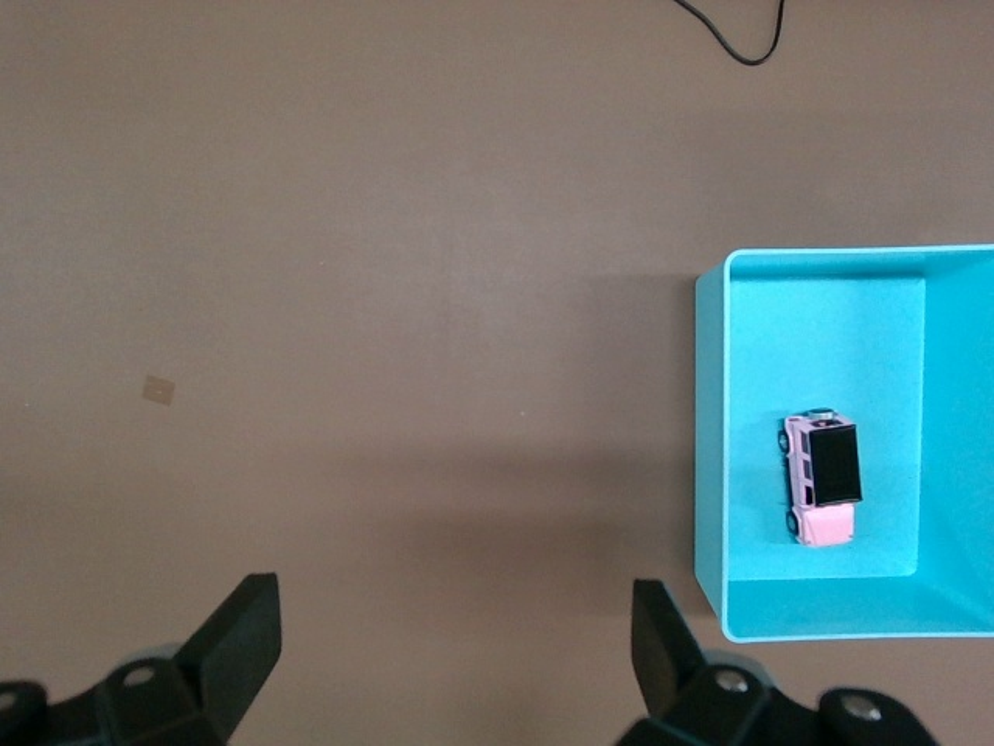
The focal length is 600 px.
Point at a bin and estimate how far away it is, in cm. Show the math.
Pixel: (709, 435)
Edges: (844, 249), (844, 637)
Size in the image = 637 - 249 = 388 px
Real size ≈ 31.4 cm
Distance from the camera = focal length × real size / size in the image = 600 × 31.4 / 388 = 48.6 cm
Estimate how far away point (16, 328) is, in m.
0.569
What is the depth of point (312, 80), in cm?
55.2
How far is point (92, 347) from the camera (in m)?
0.570
